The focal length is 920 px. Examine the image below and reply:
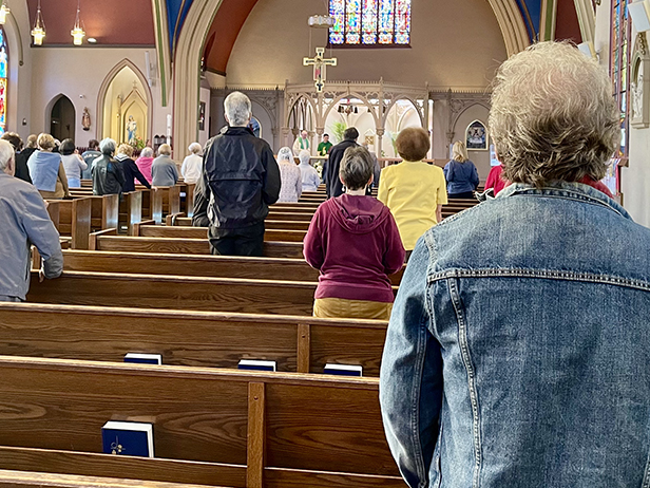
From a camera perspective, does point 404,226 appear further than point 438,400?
Yes

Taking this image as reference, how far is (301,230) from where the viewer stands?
7526 millimetres

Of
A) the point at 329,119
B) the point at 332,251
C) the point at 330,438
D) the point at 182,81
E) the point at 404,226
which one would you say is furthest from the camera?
the point at 329,119

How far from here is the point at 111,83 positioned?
74.0ft

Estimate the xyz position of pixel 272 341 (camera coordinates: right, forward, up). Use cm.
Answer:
(-20, 360, -38)

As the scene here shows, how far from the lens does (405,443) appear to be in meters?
1.47

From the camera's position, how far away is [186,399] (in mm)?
2725

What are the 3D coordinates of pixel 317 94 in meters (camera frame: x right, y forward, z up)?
(-0.19, 21.35, 3.50)

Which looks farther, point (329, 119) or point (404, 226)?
point (329, 119)

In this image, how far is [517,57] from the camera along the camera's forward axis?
1.44 meters

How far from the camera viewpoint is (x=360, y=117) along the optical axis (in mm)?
25021

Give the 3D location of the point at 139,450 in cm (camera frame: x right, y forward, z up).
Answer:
(-53, 267, -60)

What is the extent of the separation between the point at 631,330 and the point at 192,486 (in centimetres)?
99

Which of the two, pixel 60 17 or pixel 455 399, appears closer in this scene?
pixel 455 399

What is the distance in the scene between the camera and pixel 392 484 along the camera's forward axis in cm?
262

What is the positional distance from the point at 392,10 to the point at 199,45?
203 inches

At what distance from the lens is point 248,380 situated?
104 inches

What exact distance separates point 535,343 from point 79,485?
103 centimetres

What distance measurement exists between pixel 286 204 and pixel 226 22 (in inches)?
475

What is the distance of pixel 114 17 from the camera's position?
66.7ft

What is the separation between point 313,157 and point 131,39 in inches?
194

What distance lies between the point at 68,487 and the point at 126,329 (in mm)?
1881

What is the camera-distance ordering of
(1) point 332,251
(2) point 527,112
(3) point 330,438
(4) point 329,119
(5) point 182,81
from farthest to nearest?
(4) point 329,119
(5) point 182,81
(1) point 332,251
(3) point 330,438
(2) point 527,112
